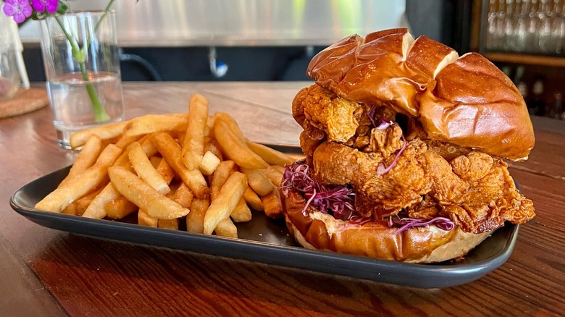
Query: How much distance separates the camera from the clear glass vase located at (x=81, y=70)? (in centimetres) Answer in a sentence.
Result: In camera coordinates, the clear glass vase located at (x=81, y=70) has a depth of 59.9 cm.
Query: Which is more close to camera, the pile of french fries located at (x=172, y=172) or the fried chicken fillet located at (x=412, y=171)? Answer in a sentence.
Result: Depth-wise, of the pile of french fries located at (x=172, y=172) and the fried chicken fillet located at (x=412, y=171), the nearer is the fried chicken fillet.
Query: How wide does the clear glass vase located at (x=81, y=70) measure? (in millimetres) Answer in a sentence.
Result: The span of the clear glass vase located at (x=81, y=70) from edge to edge is 59 mm.
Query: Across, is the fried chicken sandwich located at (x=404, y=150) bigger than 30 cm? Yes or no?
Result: No.
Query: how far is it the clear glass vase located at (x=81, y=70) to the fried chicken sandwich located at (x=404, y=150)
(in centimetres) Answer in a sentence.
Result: The Euclidean distance from the clear glass vase located at (x=81, y=70) to the fried chicken sandwich located at (x=404, y=150) measures 31.6 cm.
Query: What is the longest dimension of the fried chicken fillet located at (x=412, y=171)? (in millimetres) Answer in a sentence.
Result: Tip to tip, the fried chicken fillet located at (x=412, y=171) measures about 133 mm.
